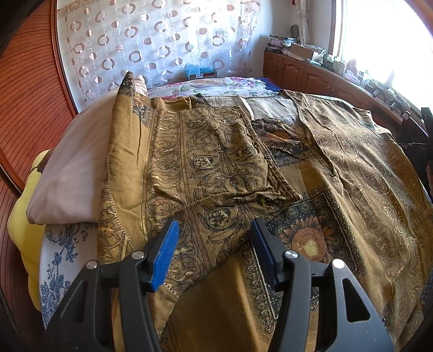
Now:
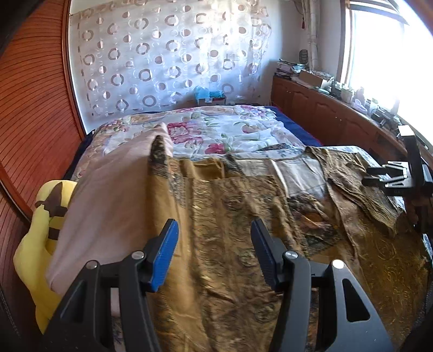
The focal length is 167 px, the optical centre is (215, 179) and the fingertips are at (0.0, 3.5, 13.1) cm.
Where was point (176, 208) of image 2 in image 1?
[139, 125]
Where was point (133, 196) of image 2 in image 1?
[104, 120]
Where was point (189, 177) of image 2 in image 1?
[157, 109]
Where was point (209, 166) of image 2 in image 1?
[178, 101]
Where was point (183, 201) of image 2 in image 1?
[150, 124]
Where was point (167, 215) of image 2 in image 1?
[126, 120]
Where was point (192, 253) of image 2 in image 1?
[149, 160]
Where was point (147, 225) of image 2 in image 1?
[109, 132]
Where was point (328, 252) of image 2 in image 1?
[299, 166]
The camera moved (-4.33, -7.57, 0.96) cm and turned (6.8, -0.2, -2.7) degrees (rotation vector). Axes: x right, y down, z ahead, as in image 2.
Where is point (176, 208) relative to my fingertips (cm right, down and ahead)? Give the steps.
In image 1: (139, 125)
Lens distortion: too large to triangulate
Depth ~ 15.9 cm
Right of the camera ~ -3.8 cm
Down from the camera ~ 2.9 cm
From the fingertips = (right, down, depth) - fingertips = (-3.8, 2.9, 15.9) - (0.0, 3.5, 13.1) = (-3.8, -0.6, 2.8) cm
Would closing now pinch that exact spot? no
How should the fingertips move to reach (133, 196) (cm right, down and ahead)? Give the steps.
In image 1: (104, 120)
Lens distortion: too large to triangulate
Depth ~ 15.5 cm
Right of the camera ~ -8.4 cm
Down from the camera ~ 1.8 cm
From the fingertips = (right, down, depth) - fingertips = (-8.4, 1.8, 15.5) - (0.0, 3.5, 13.1) = (-8.4, -1.7, 2.4) cm
Would closing now pinch that exact spot? no
